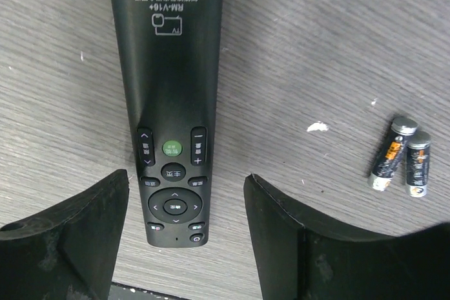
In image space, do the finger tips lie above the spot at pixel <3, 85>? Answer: No.
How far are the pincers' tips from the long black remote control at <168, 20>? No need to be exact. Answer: About 3 inches.
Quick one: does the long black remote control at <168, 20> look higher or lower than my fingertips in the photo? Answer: Higher.
